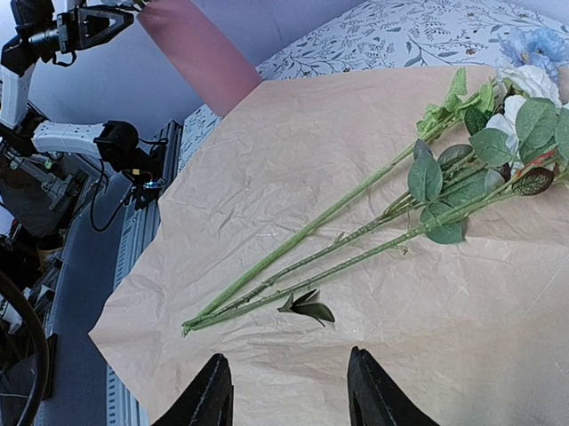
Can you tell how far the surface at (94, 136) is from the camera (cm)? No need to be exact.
51 centimetres.

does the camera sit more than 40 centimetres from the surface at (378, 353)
Nope.

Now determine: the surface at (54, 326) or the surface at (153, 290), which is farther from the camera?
The surface at (54, 326).

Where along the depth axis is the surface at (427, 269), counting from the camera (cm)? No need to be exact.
22 centimetres.

